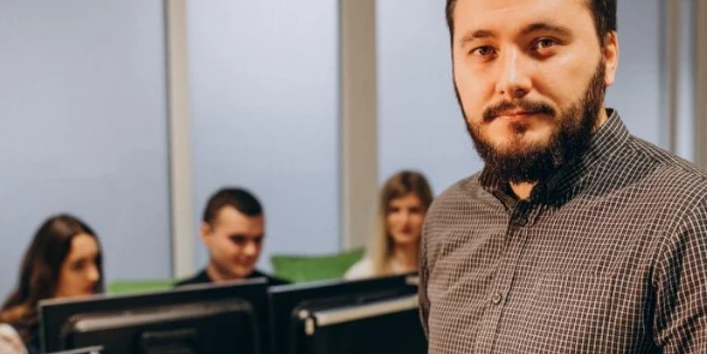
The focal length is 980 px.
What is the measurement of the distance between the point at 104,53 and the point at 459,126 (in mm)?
2156

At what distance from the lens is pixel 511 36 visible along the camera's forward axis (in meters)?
1.28

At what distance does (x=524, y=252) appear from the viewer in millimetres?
1388

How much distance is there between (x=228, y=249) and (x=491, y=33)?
2.12m

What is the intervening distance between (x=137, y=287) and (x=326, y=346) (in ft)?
5.12

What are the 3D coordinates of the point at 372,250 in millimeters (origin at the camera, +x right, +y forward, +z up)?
(74, 3897, -293)

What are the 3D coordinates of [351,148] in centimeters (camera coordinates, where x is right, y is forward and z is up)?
(-1, 506, 15)

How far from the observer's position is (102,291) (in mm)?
3305

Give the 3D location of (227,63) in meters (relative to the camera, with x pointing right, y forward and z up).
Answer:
(-0.61, 4.69, 0.54)

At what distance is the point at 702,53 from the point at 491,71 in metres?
5.79

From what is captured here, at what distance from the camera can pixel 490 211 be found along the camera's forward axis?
1486 mm

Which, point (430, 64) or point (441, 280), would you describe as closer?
point (441, 280)

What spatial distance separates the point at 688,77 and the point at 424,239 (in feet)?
18.0

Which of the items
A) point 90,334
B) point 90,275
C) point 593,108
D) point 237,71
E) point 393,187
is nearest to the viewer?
point 593,108

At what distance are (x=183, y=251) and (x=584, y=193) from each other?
3.39 meters

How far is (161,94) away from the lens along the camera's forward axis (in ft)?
14.8

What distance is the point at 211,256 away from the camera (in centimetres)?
338

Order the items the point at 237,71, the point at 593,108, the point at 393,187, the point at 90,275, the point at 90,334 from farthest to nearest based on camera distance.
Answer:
the point at 237,71 → the point at 393,187 → the point at 90,275 → the point at 90,334 → the point at 593,108

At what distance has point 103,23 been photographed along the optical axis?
4.32 m

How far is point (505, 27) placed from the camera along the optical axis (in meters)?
1.29

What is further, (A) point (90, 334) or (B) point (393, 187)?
(B) point (393, 187)

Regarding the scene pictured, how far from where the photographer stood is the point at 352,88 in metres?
5.04

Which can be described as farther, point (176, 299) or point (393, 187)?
point (393, 187)
